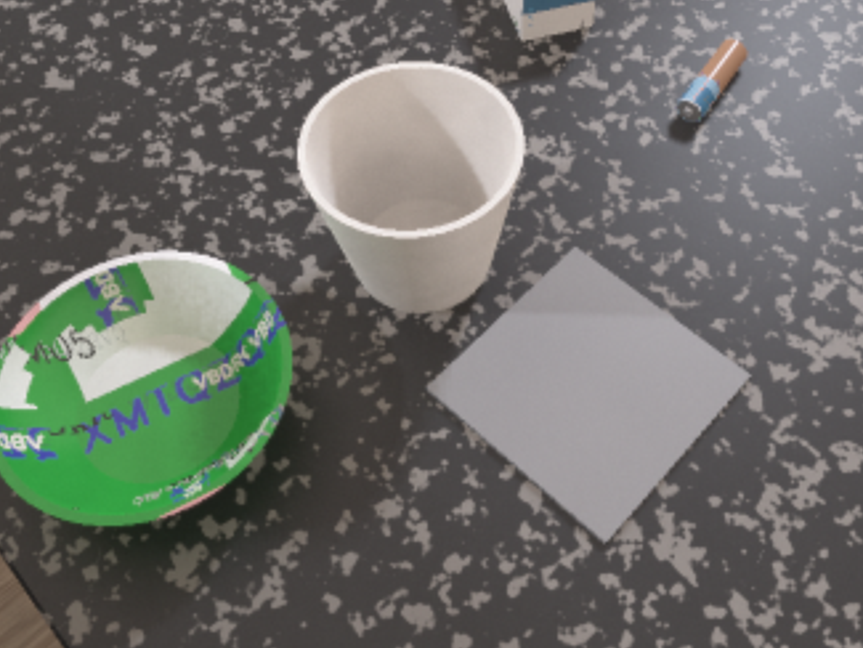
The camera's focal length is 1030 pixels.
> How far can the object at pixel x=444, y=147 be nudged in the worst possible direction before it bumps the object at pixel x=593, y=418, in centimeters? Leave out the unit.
1.7
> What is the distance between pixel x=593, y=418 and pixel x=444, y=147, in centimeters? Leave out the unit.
13.4
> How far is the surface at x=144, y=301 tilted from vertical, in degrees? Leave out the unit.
43
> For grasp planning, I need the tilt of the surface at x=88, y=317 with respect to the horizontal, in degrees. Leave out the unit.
49
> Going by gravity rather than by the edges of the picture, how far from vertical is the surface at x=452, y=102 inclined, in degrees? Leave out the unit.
10
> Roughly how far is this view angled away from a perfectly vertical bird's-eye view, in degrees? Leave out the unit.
30
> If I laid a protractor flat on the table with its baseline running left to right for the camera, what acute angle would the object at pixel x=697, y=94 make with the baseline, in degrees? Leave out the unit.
54
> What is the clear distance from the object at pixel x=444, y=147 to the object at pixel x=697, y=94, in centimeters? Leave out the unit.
11.3
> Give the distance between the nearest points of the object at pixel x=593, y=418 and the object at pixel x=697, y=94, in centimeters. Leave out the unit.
9.5
